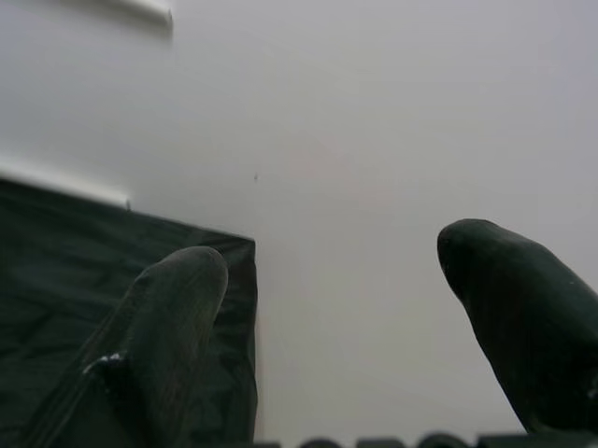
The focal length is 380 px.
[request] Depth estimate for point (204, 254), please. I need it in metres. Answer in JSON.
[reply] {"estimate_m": 0.091}
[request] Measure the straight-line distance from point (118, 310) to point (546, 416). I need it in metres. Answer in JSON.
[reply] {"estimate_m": 0.077}
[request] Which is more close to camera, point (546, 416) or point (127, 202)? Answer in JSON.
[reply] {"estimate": "point (546, 416)"}
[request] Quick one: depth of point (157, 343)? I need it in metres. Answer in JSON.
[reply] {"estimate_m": 0.062}
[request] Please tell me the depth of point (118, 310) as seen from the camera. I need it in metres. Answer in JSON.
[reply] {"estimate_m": 0.066}
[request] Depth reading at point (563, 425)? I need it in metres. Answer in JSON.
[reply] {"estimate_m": 0.062}
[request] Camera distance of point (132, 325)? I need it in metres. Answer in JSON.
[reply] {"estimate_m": 0.062}
